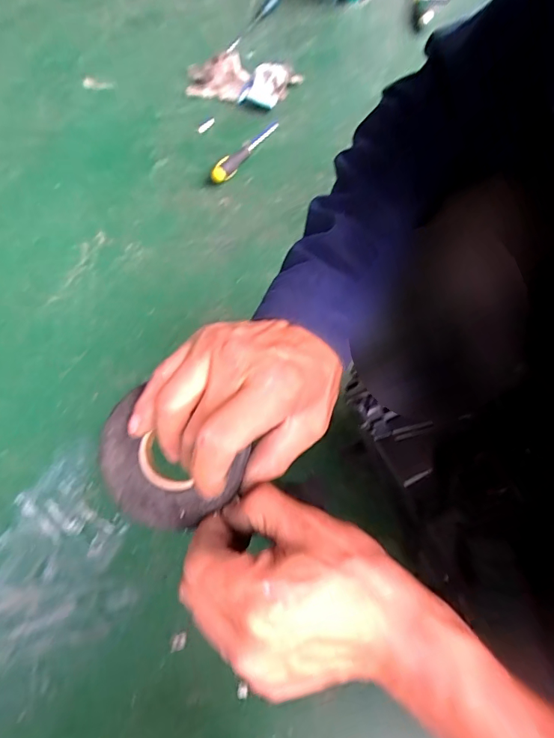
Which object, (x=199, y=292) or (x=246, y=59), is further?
(x=246, y=59)

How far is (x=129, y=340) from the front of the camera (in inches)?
27.64

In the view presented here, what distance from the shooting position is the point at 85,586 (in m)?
0.544

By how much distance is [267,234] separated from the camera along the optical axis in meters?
0.796

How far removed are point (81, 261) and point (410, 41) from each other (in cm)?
95.0

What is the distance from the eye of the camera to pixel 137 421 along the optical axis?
247 mm

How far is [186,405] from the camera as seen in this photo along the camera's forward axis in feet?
0.767

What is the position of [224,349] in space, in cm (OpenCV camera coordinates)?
(-2.8, -1.0, 23.7)

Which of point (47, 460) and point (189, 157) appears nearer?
point (47, 460)

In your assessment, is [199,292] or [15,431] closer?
[15,431]

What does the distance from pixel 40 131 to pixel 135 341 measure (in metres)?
0.498

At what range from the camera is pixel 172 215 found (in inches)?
32.05

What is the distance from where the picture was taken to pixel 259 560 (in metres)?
0.210

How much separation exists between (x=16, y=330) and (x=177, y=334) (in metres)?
0.253

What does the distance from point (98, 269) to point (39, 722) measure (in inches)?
24.15

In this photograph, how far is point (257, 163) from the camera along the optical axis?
0.864 metres

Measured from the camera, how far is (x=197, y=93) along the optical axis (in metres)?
0.887

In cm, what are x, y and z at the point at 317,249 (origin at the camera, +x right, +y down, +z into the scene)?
(2.7, -8.1, 30.0)

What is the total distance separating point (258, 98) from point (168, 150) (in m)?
0.215

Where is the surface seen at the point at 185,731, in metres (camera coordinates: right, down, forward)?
(-0.100, 0.395, 0.479)

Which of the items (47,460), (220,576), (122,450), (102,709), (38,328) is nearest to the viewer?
(220,576)

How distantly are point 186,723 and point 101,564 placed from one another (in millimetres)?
200

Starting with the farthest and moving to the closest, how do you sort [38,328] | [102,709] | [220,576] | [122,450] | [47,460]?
1. [38,328]
2. [47,460]
3. [102,709]
4. [122,450]
5. [220,576]
